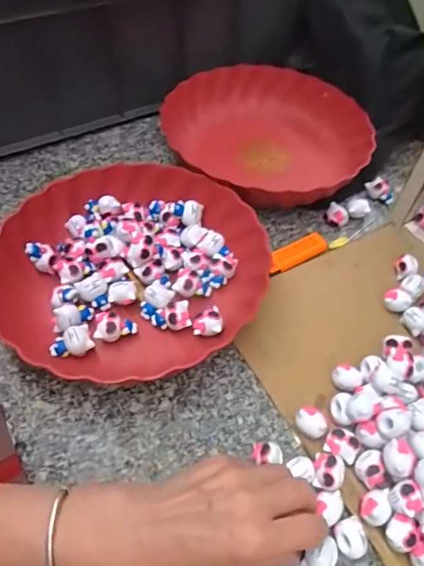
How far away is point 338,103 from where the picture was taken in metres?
0.592

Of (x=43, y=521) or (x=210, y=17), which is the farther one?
(x=210, y=17)

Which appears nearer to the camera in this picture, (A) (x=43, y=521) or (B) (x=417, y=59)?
(A) (x=43, y=521)

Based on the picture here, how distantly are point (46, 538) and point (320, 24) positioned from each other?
64.2 centimetres

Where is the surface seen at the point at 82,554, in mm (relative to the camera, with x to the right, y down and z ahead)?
(-76, 160, 263)

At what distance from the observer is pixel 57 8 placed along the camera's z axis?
479 mm

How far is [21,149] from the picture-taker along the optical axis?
1.892 feet

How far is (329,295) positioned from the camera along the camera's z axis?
46.3 cm

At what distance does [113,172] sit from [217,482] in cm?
33.3

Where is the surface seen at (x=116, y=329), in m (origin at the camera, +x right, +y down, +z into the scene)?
(-0.083, 0.042, 0.404)

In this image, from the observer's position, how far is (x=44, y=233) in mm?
465

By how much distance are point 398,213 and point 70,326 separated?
0.358 m

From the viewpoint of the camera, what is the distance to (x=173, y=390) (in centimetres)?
39.0

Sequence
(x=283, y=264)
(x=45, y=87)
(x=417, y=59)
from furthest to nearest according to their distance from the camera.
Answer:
(x=45, y=87)
(x=417, y=59)
(x=283, y=264)

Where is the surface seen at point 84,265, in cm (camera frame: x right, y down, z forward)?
(-12.3, -1.5, 45.8)

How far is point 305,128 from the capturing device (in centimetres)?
61.3

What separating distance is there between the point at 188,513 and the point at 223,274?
0.231 metres

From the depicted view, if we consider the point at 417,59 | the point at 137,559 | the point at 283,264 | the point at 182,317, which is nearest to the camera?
the point at 137,559

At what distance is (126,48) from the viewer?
558mm

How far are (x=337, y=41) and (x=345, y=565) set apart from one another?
59.1 cm

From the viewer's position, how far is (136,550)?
257 mm

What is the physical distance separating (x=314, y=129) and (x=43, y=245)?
1.237ft
